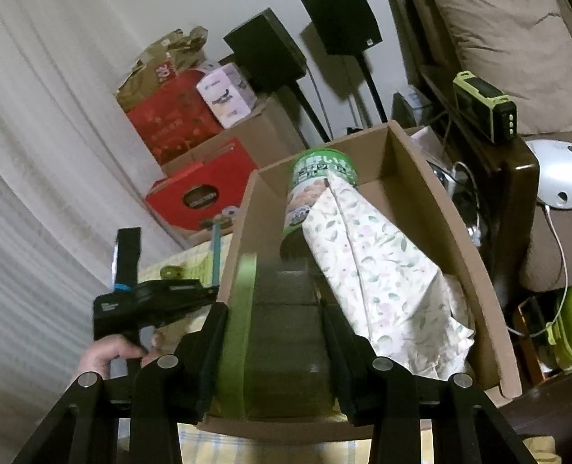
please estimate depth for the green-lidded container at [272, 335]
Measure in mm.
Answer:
about 98mm
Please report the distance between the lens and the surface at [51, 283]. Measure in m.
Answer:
about 0.474m
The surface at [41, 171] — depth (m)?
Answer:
about 0.415m
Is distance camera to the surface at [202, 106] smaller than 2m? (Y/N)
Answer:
Y
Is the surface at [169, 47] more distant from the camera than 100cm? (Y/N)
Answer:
N
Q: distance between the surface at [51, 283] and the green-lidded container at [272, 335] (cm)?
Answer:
about 66.9cm
